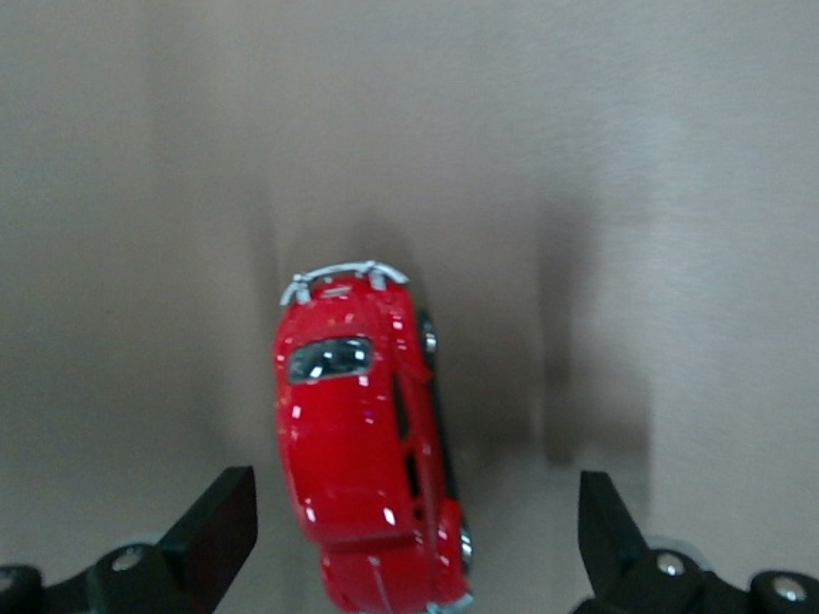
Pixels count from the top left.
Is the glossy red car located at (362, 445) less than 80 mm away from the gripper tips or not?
Yes
